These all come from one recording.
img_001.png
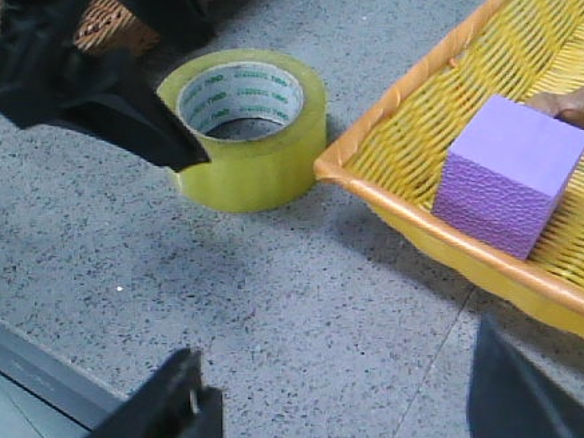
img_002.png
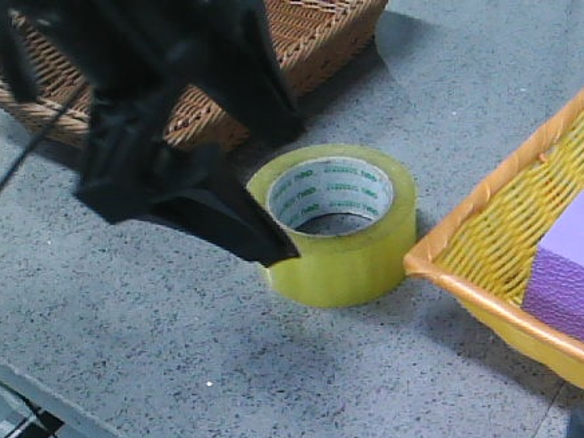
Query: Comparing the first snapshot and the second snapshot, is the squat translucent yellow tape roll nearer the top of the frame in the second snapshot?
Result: no
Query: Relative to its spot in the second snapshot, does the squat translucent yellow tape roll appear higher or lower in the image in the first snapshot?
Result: higher
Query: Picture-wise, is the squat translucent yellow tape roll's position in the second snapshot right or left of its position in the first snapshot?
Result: right
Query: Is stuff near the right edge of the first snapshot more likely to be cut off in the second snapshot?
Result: yes
